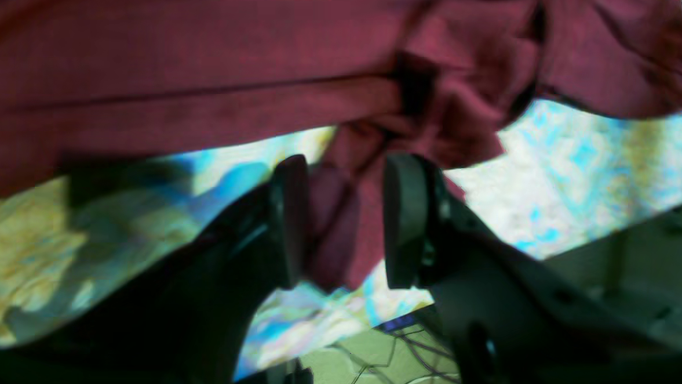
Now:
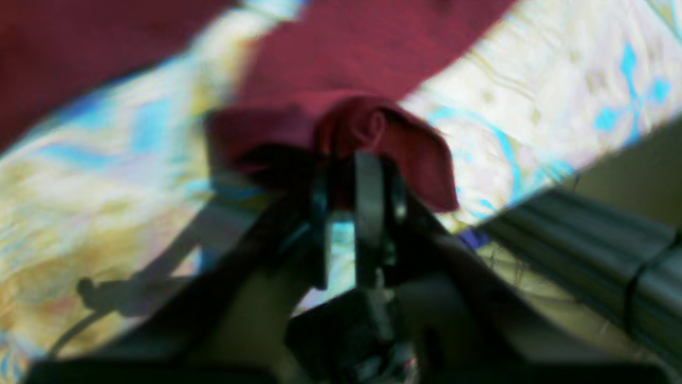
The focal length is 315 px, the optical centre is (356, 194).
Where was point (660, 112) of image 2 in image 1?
[550, 250]
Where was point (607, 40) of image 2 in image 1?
[526, 198]
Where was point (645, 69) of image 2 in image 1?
[544, 221]
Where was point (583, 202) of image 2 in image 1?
hidden
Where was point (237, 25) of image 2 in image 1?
[323, 132]
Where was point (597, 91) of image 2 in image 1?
[516, 227]
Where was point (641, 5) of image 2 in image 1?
[546, 182]
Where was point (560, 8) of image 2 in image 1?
[504, 173]
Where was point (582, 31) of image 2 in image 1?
[514, 189]
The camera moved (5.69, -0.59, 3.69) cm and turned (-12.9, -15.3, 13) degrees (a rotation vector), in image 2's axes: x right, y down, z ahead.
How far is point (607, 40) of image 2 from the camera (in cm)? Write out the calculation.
In image 1: (526, 198)
Lens distortion: small
Corrected for the turn = (526, 198) rotated by (12.9, 15.3, -13) degrees = (653, 58)
Parallax in x = 653 - 607 = 46 px
Pixels from centre = 653 - 356 = 297 px
Depth = (focal length × move right - pixels from centre × move ahead) / parallax = (315 × 5.69 - 297 × 3.69) / 46 = (1792.35 - 1095.93) / 46 = 696.42 / 46 = 15.1 cm
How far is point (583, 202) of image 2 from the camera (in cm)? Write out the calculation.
In image 1: hidden, so can't triangulate
Estimated depth ≈ 27.4 cm
